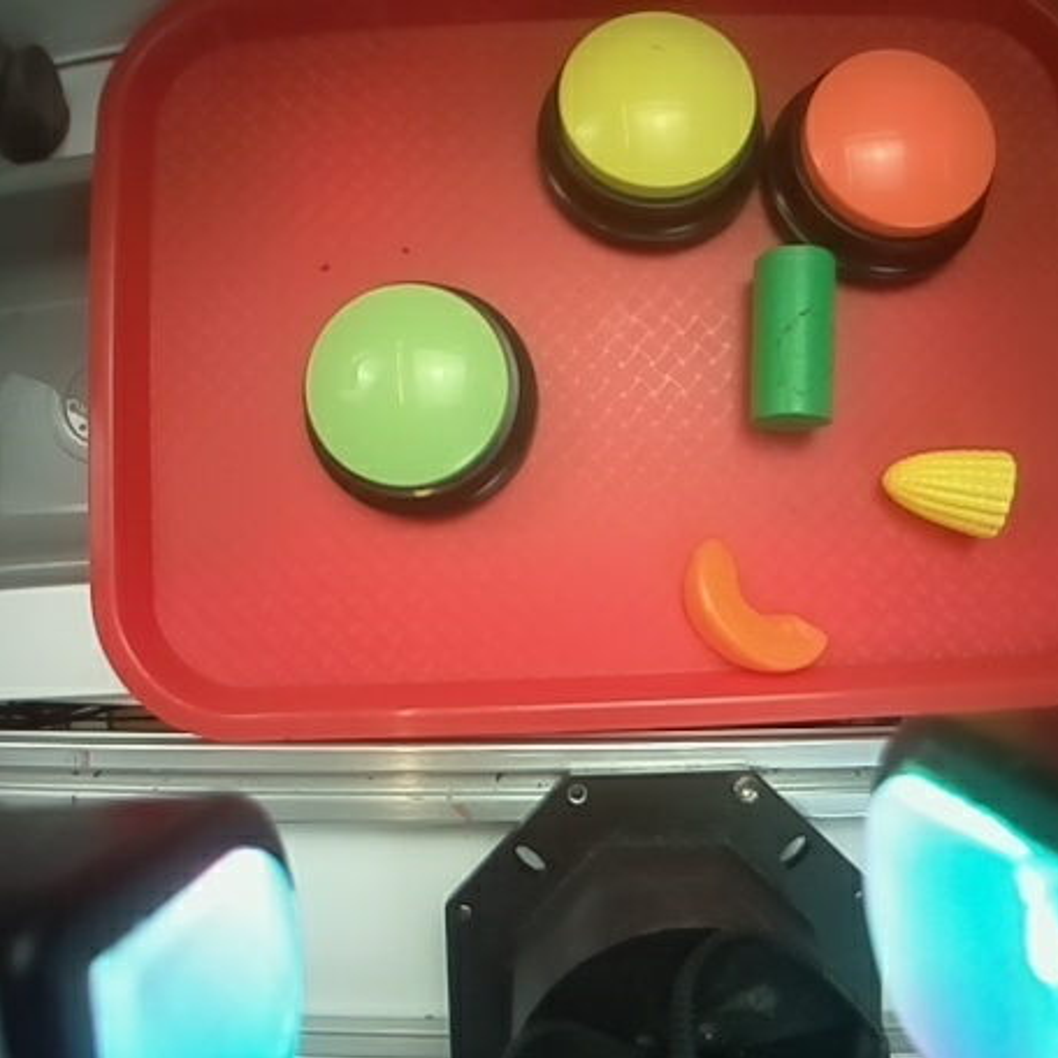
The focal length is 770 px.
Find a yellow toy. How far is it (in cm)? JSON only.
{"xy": [954, 488], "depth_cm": 27.2}
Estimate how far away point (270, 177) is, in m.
0.298
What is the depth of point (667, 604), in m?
0.292
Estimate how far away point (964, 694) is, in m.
0.279
